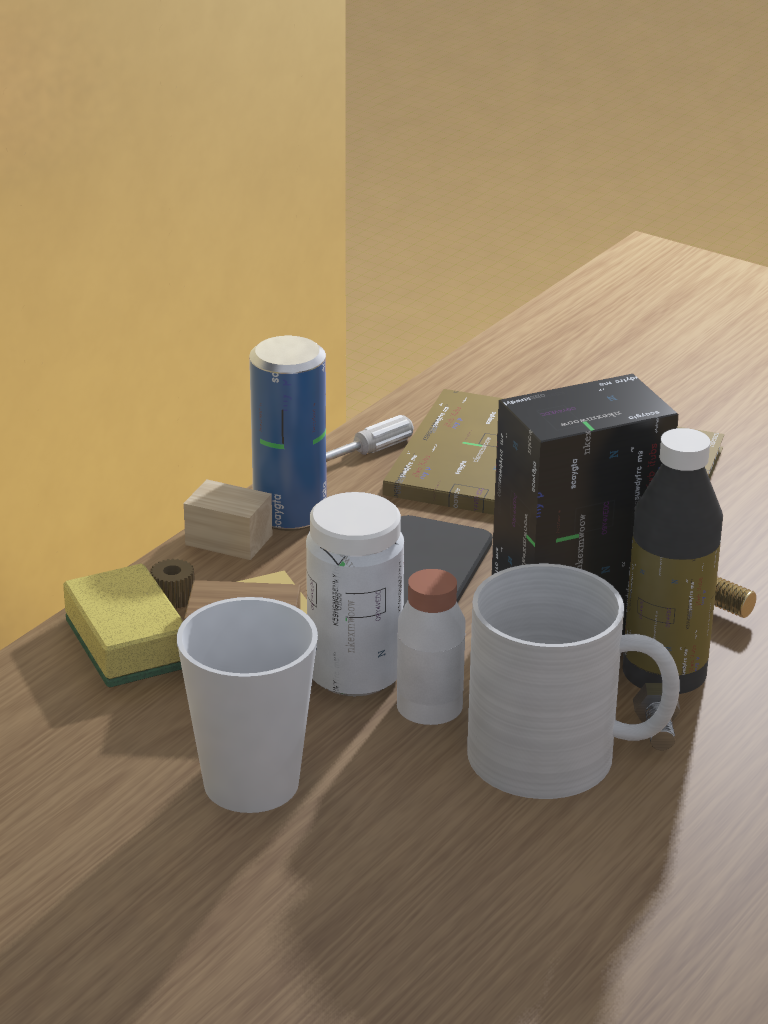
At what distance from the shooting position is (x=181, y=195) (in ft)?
6.626

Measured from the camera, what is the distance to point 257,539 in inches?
60.99

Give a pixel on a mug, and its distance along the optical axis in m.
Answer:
[552, 689], 1.277 m

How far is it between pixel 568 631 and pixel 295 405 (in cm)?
28.3

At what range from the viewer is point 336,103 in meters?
2.181

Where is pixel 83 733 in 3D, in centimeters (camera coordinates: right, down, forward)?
(-18.7, 13.8, 137.0)

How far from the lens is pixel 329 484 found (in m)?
1.636

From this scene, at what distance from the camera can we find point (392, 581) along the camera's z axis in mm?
1367

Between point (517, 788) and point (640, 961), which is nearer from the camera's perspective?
point (640, 961)

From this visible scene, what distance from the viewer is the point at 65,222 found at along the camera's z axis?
189.7 centimetres

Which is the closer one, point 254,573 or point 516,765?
point 516,765

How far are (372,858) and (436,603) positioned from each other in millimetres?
166

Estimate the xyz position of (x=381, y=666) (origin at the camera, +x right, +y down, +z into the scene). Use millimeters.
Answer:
(-2, 98, 1393)

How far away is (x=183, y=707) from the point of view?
1.394m

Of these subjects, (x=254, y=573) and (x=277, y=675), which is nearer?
(x=277, y=675)

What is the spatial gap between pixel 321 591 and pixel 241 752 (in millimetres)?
137

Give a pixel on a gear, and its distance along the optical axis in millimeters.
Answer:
[174, 580], 1481 millimeters

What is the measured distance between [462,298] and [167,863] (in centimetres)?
219.6

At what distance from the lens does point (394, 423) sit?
5.513 feet
